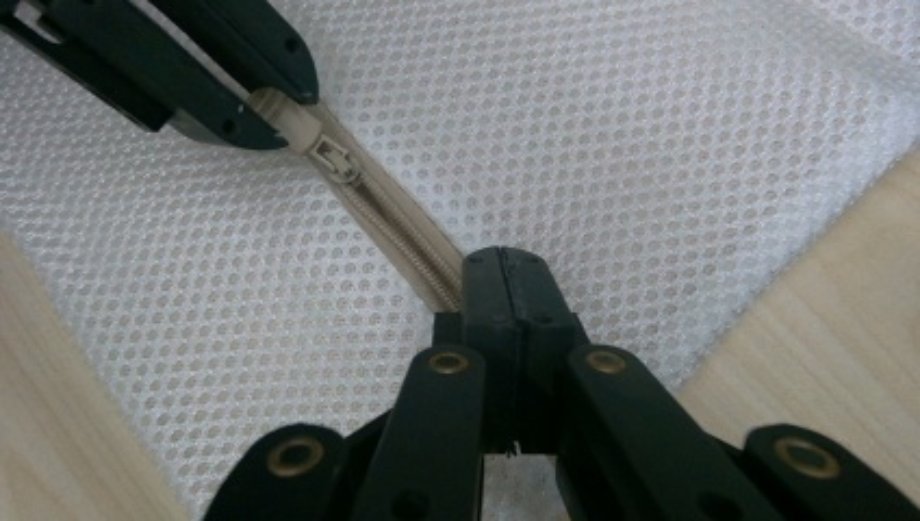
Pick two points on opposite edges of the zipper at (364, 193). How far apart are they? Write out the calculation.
Actual span ≈ 1.3 cm
Endpoints: (347, 209), (386, 174)
Apparent span = √((386 - 347)² + (209 - 174)²) = 52 px
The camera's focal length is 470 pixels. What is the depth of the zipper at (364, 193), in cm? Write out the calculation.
Distance = focal length · actual span / apparent span = 470 · 1.3 / 52 = 11.8 cm
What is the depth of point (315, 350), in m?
0.114
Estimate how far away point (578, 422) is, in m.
0.065
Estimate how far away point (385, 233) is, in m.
0.119
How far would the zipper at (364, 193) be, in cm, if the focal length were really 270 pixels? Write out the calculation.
Distance = focal length · actual span / apparent span = 270 · 1.3 / 52 = 6.8 cm
